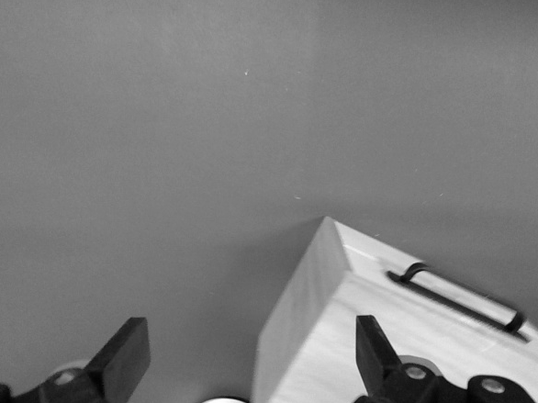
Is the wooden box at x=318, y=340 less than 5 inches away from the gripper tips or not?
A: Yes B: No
B

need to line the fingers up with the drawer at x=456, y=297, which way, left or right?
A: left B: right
B

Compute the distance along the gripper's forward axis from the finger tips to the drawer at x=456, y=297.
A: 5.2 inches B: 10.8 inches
B

